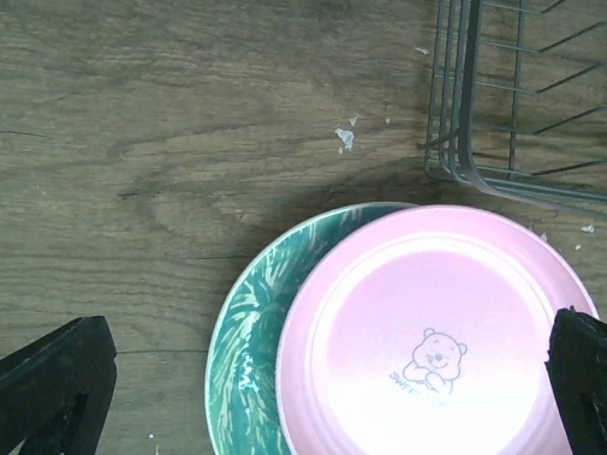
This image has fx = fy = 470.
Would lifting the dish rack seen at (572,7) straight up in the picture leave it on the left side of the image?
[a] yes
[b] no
b
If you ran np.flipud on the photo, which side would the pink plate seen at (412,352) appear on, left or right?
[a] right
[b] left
a
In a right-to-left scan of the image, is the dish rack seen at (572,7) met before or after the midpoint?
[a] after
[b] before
b
